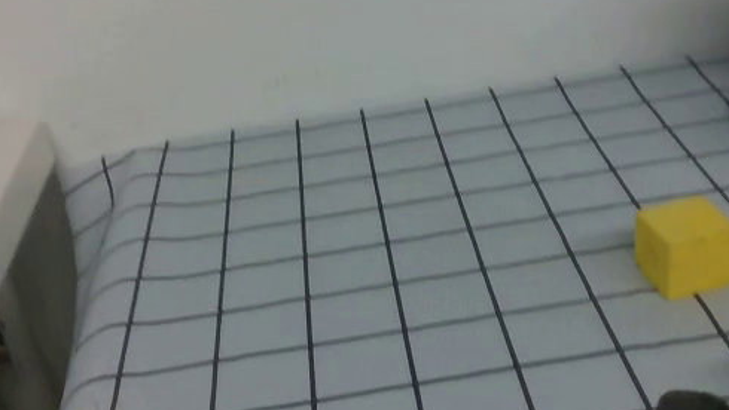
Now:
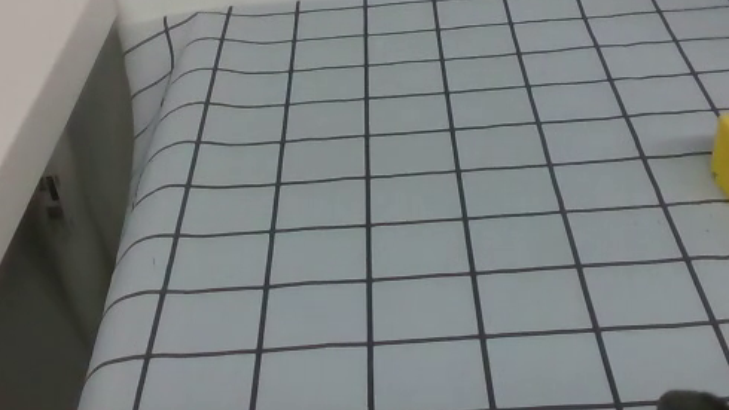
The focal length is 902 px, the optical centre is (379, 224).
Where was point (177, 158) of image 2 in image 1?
[118, 296]
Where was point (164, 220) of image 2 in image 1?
[106, 361]
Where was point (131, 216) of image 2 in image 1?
[75, 358]
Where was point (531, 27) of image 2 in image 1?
[457, 138]
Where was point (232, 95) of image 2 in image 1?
[172, 229]
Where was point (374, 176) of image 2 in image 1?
[313, 296]
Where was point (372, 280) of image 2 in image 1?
[317, 400]
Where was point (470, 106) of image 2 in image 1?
[404, 218]
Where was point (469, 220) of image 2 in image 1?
[408, 331]
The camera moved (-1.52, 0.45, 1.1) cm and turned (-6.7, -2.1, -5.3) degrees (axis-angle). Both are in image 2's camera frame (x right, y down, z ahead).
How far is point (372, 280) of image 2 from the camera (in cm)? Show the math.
Match in image 1: (317, 400)
Lens distortion: small
With the camera's turn undone = (317, 400) rotated by (6.7, 2.1, 5.3) degrees = (340, 288)
Parallax in x = 340 - 372 = -32 px
Pixels from centre = 340 - 379 = -39 px
Depth = (focal length * move right - pixels from centre * move ahead) / parallax = (902 * (-1.52) - (-39) * 1.1) / (-32) = (-1371.04 - (-42.9)) / (-32) = -1328.14 / (-32) = 41.5 cm
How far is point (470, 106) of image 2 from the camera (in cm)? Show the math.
Match in image 1: (404, 218)
Lens distortion: small
With the camera's turn undone = (404, 218) rotated by (6.7, 2.1, 5.3) degrees = (443, 116)
Parallax in x = 443 - 470 = -27 px
Pixels from centre = 443 - 379 = 64 px
Depth = (focal length * move right - pixels from centre * move ahead) / parallax = (902 * (-1.52) - 64 * 1.1) / (-27) = (-1371.04 - 70.4) / (-27) = -1441.44 / (-27) = 53.4 cm
